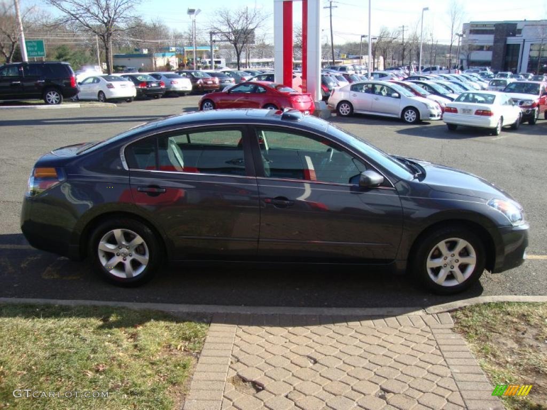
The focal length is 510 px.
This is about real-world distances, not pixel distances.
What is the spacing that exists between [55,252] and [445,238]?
11.9 feet

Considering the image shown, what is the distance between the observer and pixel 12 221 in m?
6.73

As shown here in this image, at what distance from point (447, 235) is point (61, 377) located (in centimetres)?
330

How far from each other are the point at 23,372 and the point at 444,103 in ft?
70.1

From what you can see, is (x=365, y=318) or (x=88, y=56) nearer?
(x=365, y=318)

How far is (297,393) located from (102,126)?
15.3 metres

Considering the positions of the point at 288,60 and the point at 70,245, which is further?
the point at 288,60

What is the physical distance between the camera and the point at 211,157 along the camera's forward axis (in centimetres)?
471

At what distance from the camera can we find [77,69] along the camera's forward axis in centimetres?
5469

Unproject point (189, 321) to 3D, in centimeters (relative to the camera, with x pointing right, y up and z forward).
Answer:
(-67, -93, 400)

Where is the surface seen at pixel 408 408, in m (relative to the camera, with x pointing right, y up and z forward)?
(0.78, -1.18, 2.93)

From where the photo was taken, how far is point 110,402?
2842mm

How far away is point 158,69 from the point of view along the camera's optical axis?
76.9 meters

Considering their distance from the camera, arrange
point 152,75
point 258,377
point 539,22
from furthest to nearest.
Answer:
point 539,22, point 152,75, point 258,377

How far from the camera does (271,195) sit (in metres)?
4.47

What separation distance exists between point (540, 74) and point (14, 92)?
236 feet

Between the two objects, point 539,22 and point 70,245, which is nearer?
point 70,245

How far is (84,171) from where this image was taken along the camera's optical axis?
184 inches

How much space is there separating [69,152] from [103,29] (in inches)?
1230

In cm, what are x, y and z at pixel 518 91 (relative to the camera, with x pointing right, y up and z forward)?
(1131, 523, 2328)

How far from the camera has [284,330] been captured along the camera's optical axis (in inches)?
156

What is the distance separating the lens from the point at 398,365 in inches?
134

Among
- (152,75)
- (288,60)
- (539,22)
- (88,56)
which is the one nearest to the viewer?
(288,60)
